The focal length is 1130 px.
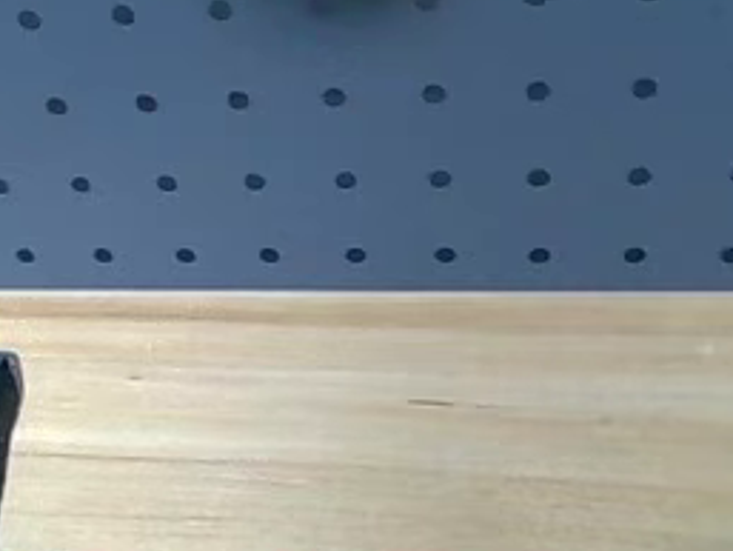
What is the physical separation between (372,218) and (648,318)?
7.5 centimetres

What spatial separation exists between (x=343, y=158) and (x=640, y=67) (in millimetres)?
75

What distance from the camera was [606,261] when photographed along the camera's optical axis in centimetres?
29.7

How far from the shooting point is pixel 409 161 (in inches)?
11.30

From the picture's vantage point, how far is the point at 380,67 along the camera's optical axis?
0.891 ft

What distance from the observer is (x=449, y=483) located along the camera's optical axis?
0.814ft

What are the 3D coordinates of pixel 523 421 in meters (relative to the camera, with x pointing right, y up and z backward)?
(0.036, -0.034, -0.261)

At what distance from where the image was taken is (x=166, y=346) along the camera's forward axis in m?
0.296

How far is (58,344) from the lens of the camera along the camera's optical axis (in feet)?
0.991

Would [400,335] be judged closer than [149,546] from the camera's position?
No

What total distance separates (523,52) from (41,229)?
143 mm

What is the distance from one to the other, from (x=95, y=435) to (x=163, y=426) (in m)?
0.017

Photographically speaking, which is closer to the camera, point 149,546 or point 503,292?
point 149,546

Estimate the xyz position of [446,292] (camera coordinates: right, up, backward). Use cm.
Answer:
(2.1, -0.5, -30.4)

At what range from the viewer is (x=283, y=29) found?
0.268 meters

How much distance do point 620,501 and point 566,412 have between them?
28 millimetres

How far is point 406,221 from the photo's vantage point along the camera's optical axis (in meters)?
0.298

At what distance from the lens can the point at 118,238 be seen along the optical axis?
1.026ft

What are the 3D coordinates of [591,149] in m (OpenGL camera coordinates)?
(0.054, 0.030, -0.279)

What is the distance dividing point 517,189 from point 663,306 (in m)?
0.048
